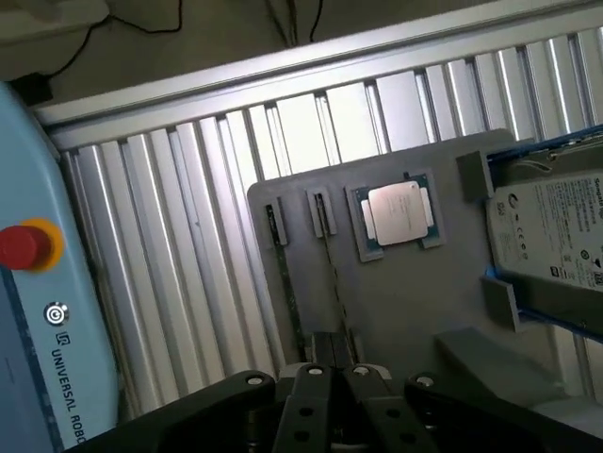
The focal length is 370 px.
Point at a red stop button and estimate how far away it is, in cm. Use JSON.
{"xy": [25, 245], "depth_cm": 23.4}
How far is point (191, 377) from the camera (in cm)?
29.7
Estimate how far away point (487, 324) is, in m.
0.285
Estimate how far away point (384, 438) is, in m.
0.073
